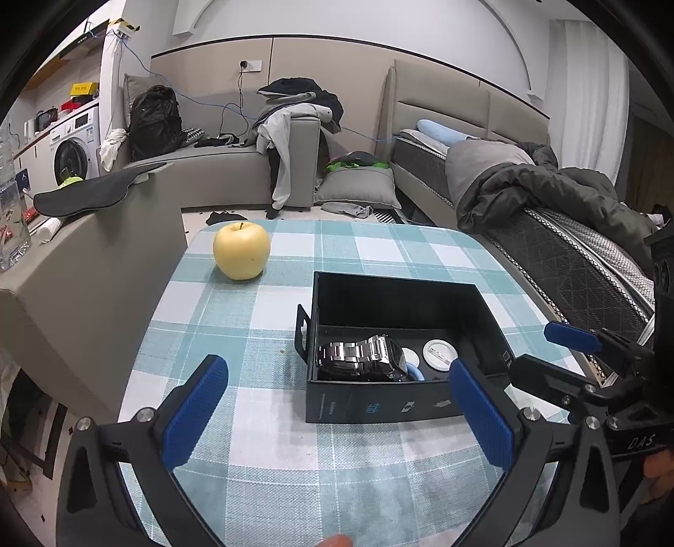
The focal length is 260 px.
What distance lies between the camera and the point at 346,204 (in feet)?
4.55

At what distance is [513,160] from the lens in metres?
0.74

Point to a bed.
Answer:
(569, 253)

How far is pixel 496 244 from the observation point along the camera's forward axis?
76.7 centimetres

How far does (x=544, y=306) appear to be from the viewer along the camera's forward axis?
1.782ft

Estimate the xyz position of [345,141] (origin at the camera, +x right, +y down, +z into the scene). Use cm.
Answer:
(6.2, -107.9, 170.5)

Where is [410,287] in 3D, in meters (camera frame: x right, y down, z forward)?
(0.074, 0.000, 0.252)

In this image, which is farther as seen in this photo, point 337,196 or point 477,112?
point 477,112

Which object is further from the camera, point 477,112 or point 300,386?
point 477,112

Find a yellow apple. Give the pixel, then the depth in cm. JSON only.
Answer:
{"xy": [241, 250], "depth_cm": 28.8}

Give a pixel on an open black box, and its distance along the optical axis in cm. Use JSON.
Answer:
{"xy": [379, 406], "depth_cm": 17.6}

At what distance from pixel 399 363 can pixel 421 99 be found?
1962 mm

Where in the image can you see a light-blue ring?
(417, 373)

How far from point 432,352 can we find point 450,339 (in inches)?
1.46

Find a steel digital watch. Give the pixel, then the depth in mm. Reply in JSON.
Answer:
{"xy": [358, 358], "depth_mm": 205}

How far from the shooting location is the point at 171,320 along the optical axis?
0.847ft

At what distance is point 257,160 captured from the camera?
111.2 cm

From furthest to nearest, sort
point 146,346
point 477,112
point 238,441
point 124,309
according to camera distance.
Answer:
1. point 477,112
2. point 124,309
3. point 146,346
4. point 238,441

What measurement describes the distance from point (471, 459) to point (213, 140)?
163.7cm

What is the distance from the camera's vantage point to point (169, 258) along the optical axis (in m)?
0.37

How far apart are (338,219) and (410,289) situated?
1.14 m

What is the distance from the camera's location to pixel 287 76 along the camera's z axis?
1360 millimetres
